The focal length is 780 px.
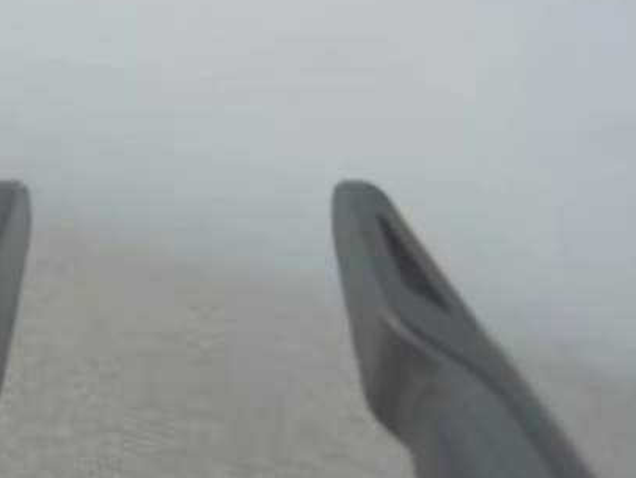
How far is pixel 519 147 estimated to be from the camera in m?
0.579

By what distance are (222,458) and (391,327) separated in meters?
0.279

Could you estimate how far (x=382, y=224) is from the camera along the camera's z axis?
0.336ft

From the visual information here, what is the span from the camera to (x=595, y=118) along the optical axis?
561 mm

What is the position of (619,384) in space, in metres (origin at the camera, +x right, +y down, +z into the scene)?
(0.160, 0.077, 0.463)

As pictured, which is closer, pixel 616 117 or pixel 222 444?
pixel 222 444

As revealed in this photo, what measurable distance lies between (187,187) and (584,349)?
0.337 meters

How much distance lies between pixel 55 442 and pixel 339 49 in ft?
1.135

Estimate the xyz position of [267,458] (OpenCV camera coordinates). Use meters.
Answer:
(-0.023, 0.096, 0.353)

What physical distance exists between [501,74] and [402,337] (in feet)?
1.635

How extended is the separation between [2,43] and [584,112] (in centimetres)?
44.8

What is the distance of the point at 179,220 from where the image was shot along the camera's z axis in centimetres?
65.9

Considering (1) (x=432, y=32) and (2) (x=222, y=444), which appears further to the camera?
(1) (x=432, y=32)

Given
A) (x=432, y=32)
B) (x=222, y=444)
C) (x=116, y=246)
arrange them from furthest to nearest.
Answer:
(x=116, y=246)
(x=432, y=32)
(x=222, y=444)

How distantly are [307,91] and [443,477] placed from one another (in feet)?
1.702

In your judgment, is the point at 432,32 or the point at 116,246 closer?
the point at 432,32

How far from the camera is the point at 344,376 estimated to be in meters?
0.414

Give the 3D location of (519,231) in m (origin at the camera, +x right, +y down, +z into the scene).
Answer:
(0.147, -0.008, 0.615)

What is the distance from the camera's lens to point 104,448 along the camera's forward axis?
0.338 m

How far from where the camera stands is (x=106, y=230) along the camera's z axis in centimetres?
67.4

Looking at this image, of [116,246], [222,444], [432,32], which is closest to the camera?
[222,444]

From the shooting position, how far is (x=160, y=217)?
0.661 meters

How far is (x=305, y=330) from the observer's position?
444mm
